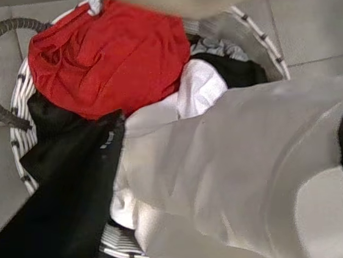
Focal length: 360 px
### Give me the depth of pixel (117, 82). Reply in plain English.
The camera is 43.4 cm from pixel (117, 82).

### pixel (230, 58) vs pixel (186, 107), which is further away
Reply in plain English.
I think pixel (230, 58).

### How far away does pixel (44, 131) sit from the point where this was shot? Reply in plain English.
Approximately 45.9 cm.

### What depth would a depth sensor at the camera report for pixel (113, 235)? Reply in plain English.
Approximately 45.7 cm.

### What's the camera's distance to pixel (38, 92)? Reply in plain English.
Maybe 46.1 cm.

### For the log: distance between pixel (38, 92) and pixel (44, 131)? Reply in plain English.
Straight line: 4.9 cm.

